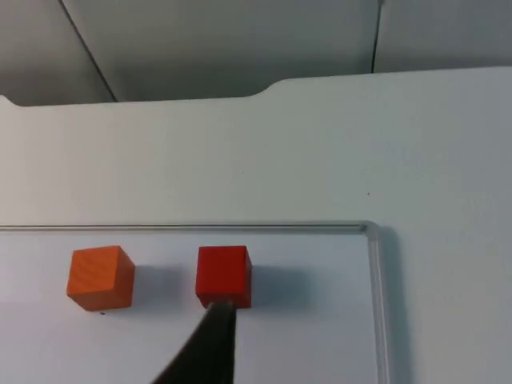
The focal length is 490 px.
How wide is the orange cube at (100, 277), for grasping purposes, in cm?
6.9 cm, roughly.
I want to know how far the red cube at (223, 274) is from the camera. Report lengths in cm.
That's 47.4 cm.
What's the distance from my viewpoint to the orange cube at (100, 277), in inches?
19.2 in from the camera.
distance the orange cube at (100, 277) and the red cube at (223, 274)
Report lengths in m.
That's roughly 0.124 m.
